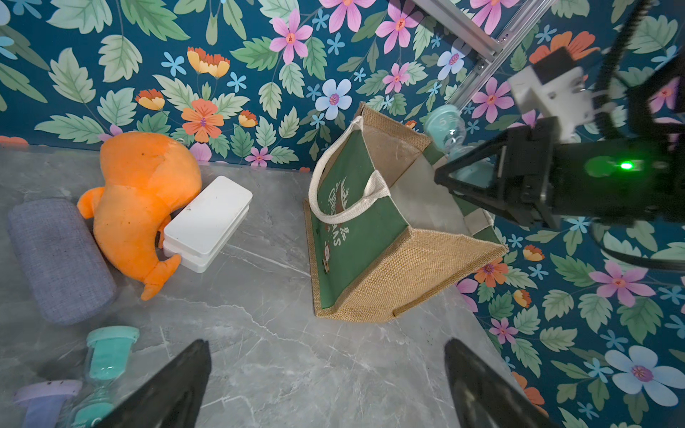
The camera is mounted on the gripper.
Q: Please tell me the depth of the cream loop handle seen at (352, 207) as seen from the camera.
1) 306 mm 2) 150 mm
A: 1) 306 mm
Q: Work out how far the grey woven-fabric roll seen at (59, 259) is from the camera's viewpoint.
1) 119 mm 2) 54 mm 3) 25 mm 4) 261 mm
A: 4) 261 mm
Q: closer one? the point at (611, 353) / the plush orange toy seen at (141, 207)
1) the point at (611, 353) 2) the plush orange toy seen at (141, 207)
A: 2) the plush orange toy seen at (141, 207)
Q: whats closer to the camera the point at (522, 97) or the smooth white box seen at (207, 222)
1) the smooth white box seen at (207, 222) 2) the point at (522, 97)
A: 2) the point at (522, 97)
Q: Is the point at (371, 274) or is the point at (67, 162) the farther one from the camera?
1) the point at (67, 162) 2) the point at (371, 274)
A: 1) the point at (67, 162)
Q: How far are the plush orange toy seen at (141, 207) and the point at (67, 162) from each other?
1) 172 mm 2) 1142 mm 3) 324 mm 4) 608 mm
A: 1) 172 mm
Q: What's the depth to the point at (118, 73)?
1) 346 mm 2) 690 mm 3) 1375 mm
A: 1) 346 mm
